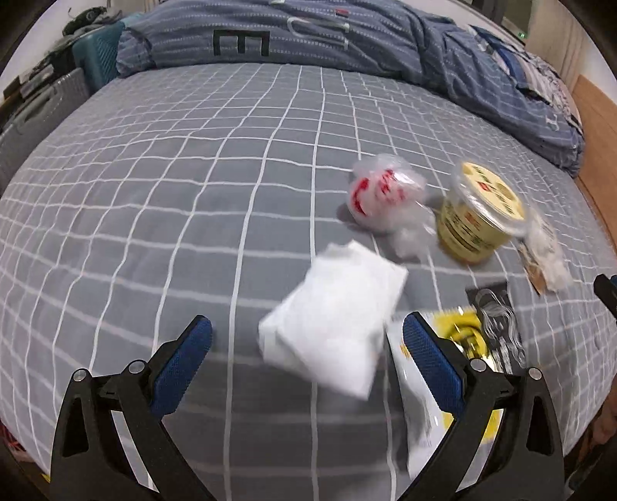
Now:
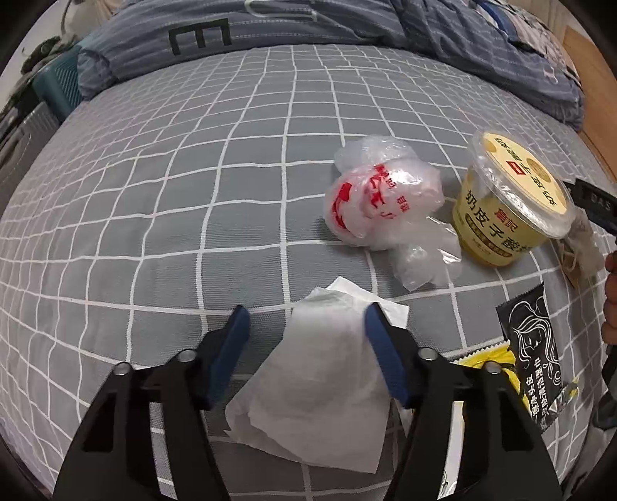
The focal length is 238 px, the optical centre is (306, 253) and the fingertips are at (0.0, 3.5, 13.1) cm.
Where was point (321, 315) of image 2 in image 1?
[338, 263]
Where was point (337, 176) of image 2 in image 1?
[353, 181]
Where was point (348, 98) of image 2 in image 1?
[366, 124]
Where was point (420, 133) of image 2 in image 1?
[420, 160]
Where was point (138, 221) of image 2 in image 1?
[189, 185]
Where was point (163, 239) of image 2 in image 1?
[214, 201]
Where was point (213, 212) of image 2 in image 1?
[258, 189]
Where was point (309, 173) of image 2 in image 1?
[332, 175]
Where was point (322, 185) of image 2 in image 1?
[342, 185]
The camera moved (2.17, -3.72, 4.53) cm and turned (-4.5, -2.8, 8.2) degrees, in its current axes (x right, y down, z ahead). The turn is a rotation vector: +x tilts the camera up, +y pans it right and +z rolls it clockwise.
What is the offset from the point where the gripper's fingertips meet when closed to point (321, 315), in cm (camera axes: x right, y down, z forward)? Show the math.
In image 1: (338, 263)
Lens distortion: small
With the camera's turn undone = (338, 263) rotated by (4.5, 2.8, -8.2) degrees = (350, 239)
Parallax in y = 239 − 315 = -76 px
Pixels from centre = 239 − 253 = -14 px
Depth = (focal length × move down − pixels from centre × move ahead) ÷ parallax = (238 × (-3.72) − (-14) × 4.53) ÷ (-76) = (-885.36 − (-63.42)) ÷ (-76) = -821.94 ÷ (-76) = 10.8 cm
Right of the camera = (x − centre x) × depth ÷ focal length = (321 − 306) × 10.8 ÷ 238 = 0.7 cm
Down from the camera = (y − centre y) × depth ÷ focal length = (315 − 253) × 10.8 ÷ 238 = 2.8 cm
From the fingertips = (right, down, depth) − fingertips = (0.7, 2.8, 10.8) − (0.0, 3.5, 13.1) = (0.7, -0.7, -2.3) cm
Between the fingers? maybe
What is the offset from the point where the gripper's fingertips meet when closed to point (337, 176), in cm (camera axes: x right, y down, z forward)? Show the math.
In image 1: (353, 181)
Lens distortion: too large to triangulate
Depth ≈ 16.3 cm
Right of the camera ≈ 2.2 cm
Down from the camera ≈ -5.5 cm
From the fingertips = (right, down, depth) − fingertips = (2.2, -5.5, 16.3) − (0.0, 3.5, 13.1) = (2.2, -9.0, 3.2) cm
Between the fingers? no
